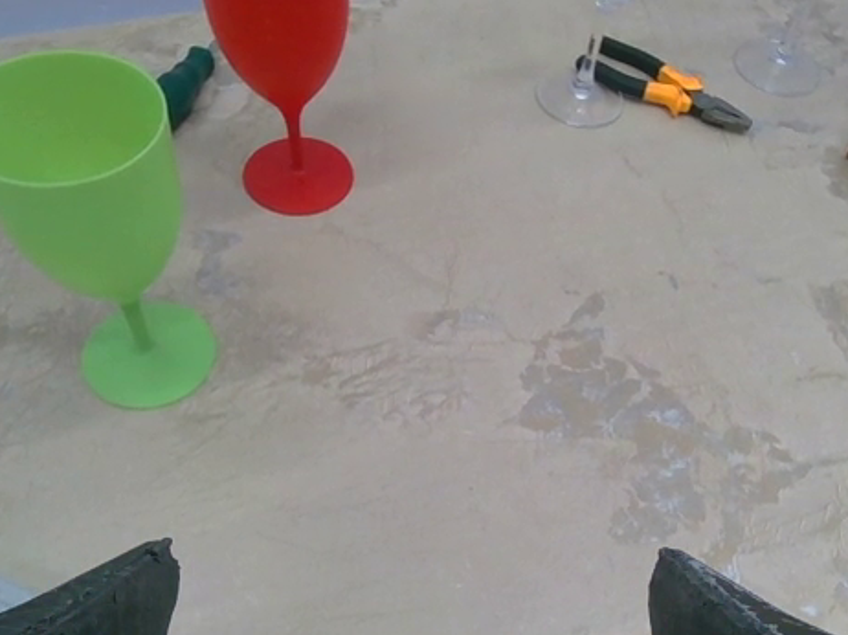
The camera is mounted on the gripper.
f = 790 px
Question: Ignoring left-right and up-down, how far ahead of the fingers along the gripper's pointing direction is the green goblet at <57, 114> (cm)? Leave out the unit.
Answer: 25.9

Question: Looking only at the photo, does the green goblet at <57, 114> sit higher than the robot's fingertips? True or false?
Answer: true

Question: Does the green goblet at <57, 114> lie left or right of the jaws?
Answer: left

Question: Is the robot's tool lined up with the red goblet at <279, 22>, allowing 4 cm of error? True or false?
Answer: false

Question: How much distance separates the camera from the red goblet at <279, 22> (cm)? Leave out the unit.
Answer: 40.5

